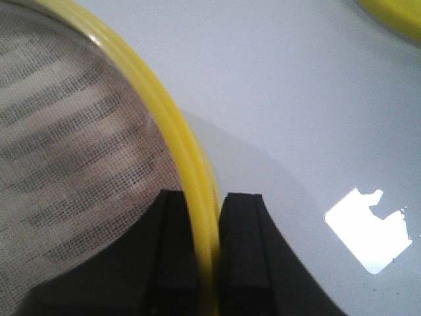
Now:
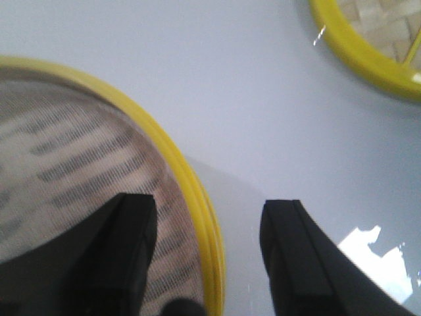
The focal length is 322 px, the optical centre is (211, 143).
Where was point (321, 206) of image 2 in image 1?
[321, 165]
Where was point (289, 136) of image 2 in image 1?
[290, 89]
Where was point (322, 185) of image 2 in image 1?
[323, 143]
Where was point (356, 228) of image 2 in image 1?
[356, 190]
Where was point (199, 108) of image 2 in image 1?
[191, 55]
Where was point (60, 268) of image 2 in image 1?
on the gripper
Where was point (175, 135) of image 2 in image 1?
[163, 85]
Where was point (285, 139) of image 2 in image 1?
[285, 92]
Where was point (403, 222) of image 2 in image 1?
[407, 183]
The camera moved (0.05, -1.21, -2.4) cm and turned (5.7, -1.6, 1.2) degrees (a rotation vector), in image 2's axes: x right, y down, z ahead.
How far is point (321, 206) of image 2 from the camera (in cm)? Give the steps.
In image 1: (321, 165)
Lens distortion: small
Corrected for the turn = (321, 165) rotated by (-5.7, 1.6, -1.2) degrees = (333, 195)
Disparity in x = 333 - 321 = 12 px
Pixels from centre = 333 - 211 = 122 px
Depth = (focal length × move right - pixels from centre × move ahead) / disparity = (322 × 0.05 - 122 × (-2.4)) / 12 = (16.1 - (-292.8)) / 12 = 308.9 / 12 = 25.7 cm
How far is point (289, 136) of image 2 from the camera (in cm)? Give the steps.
In image 1: (290, 89)
Lens distortion: small
Corrected for the turn = (290, 89) rotated by (-5.7, 1.6, -1.2) degrees = (298, 120)
Disparity in y = 120 - 136 = -16 px
Pixels from centre = 120 - 143 = -23 px
Depth = (focal length × move down - pixels from centre × move ahead) / disparity = (322 × (-1.21) - (-23) × (-2.4)) / (-16) = (-389.62 - 55.2) / (-16) = -444.82 / (-16) = 27.8 cm
